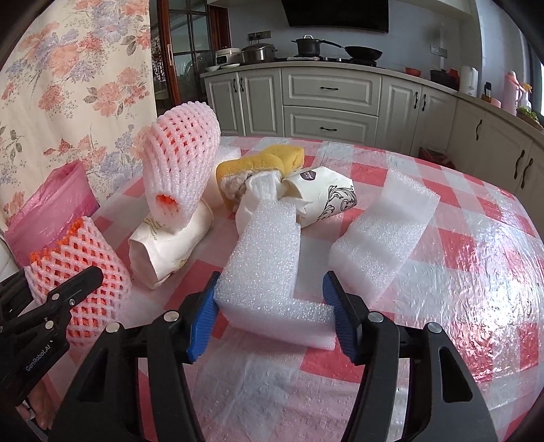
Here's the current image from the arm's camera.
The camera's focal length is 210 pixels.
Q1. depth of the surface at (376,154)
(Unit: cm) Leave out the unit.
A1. 31.0

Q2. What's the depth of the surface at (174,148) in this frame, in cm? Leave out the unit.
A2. 12.6

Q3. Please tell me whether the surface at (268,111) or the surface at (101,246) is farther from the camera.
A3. surface at (268,111)

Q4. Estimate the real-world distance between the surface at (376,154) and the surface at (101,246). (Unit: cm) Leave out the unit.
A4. 39.0

